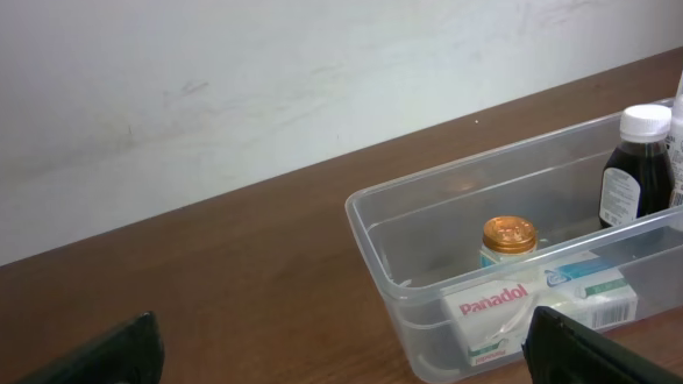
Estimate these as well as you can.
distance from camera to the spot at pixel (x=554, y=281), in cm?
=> Around 24.4 centimetres.
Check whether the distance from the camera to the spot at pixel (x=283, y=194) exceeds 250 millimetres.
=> Yes.
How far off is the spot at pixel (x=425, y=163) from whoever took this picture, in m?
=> The camera is 0.547 metres from the spot at pixel (x=425, y=163).
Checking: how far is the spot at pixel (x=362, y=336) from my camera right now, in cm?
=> Approximately 30.6 centimetres.
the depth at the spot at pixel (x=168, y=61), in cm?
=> 52.2 centimetres or so.
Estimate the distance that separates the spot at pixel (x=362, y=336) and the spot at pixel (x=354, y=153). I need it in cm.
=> Roughly 38.3 centimetres in a straight line.
